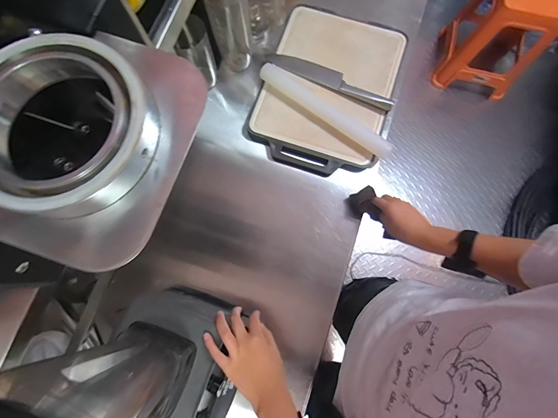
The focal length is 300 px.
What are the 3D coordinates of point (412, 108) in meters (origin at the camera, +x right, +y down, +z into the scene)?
(0.702, -0.532, 1.558)

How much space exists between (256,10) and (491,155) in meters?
1.40

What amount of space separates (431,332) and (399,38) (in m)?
0.69

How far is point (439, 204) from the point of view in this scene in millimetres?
1445

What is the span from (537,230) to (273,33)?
1.46 meters

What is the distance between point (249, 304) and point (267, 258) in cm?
44.2

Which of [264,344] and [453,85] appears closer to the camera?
[264,344]

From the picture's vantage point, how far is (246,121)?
0.70m

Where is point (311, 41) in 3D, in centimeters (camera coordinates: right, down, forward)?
(8.3, -42.9, 75.7)

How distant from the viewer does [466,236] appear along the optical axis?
1.621ft

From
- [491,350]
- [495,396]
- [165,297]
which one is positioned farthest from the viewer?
[165,297]

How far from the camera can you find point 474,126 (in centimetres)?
153.1

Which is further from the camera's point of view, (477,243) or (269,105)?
(269,105)

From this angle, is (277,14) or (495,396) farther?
(277,14)

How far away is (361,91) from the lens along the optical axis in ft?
2.27

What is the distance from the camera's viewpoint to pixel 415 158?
1.51m

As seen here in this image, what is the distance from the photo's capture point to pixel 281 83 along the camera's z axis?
70.2cm

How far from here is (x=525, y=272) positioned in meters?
0.35

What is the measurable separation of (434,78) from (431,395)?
171.5 centimetres

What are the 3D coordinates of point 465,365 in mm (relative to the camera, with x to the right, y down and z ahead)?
(172, 144, 272)

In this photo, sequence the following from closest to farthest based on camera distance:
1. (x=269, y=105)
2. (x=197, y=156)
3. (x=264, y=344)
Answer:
(x=264, y=344) < (x=269, y=105) < (x=197, y=156)

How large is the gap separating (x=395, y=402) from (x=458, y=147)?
1.49 m

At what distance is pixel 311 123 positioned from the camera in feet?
2.26
